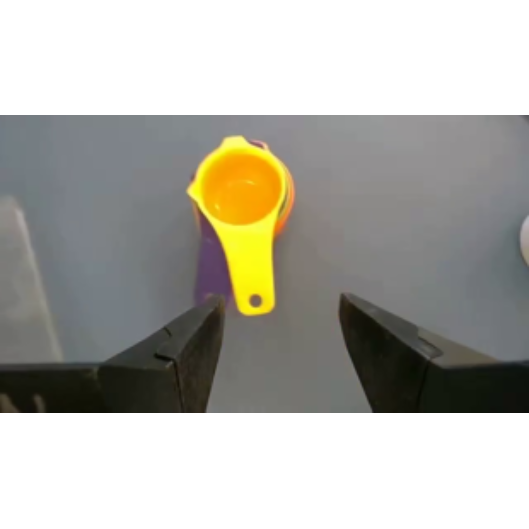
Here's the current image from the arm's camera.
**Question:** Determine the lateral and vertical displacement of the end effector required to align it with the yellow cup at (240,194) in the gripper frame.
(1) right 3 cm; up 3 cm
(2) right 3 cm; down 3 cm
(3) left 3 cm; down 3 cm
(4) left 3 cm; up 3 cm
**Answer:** (4)

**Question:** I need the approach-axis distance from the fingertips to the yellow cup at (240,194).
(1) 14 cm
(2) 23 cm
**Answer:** (1)

